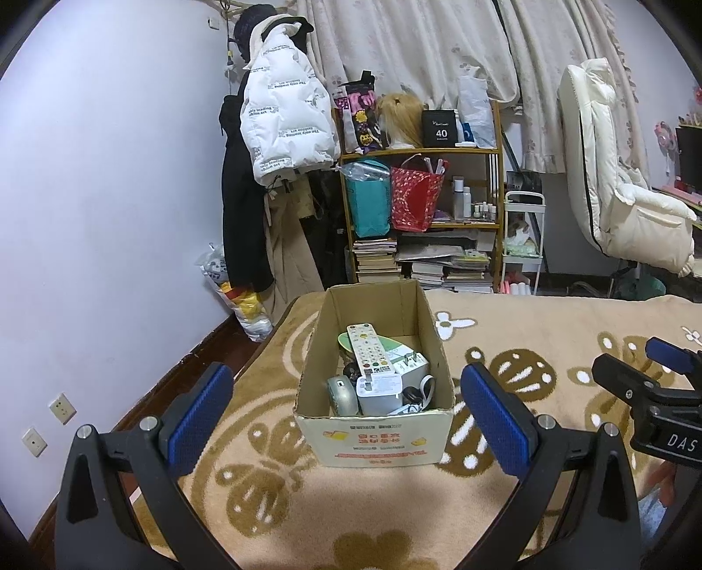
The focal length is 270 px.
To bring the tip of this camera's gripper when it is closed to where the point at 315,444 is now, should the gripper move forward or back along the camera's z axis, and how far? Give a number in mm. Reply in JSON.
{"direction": "forward", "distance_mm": 105}

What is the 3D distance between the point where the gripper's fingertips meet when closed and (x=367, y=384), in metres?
0.178

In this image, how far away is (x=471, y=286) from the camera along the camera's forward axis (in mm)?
1178

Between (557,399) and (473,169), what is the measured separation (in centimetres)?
117.7

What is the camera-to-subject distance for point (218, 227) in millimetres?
1148

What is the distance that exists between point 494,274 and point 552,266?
504 millimetres

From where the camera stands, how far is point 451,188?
113.9 centimetres

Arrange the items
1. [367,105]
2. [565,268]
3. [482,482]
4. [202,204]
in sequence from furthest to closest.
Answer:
[565,268] → [202,204] → [367,105] → [482,482]

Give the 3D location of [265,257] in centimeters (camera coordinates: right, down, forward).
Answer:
(-33.9, -11.9, 108.6)

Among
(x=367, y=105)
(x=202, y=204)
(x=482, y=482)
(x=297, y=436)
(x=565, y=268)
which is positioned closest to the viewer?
(x=482, y=482)

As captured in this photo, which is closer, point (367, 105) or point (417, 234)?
point (367, 105)

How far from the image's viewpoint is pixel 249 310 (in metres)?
1.152

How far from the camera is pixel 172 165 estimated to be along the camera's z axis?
872mm

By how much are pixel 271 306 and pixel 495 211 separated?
1.087 meters

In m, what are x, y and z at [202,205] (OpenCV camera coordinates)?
(-0.646, -0.360, 1.052)

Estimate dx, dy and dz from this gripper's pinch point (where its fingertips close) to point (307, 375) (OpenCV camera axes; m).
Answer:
(-0.041, 0.059, 0.141)

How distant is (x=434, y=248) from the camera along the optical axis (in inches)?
46.26

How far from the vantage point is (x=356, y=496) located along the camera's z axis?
22.1 cm

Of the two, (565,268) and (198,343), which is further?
(565,268)

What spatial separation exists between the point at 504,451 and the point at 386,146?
1194mm

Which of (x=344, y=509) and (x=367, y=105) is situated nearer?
(x=344, y=509)

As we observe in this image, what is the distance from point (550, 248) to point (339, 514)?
1.568 metres

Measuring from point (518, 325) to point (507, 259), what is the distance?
72.8cm

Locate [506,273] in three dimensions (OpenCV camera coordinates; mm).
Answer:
(794, -61, 1193)

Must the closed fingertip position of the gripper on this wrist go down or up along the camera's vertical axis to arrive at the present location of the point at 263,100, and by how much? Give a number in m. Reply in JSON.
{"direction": "up", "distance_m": 0.651}

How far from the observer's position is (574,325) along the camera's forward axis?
1.285 ft

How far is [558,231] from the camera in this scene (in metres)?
1.135
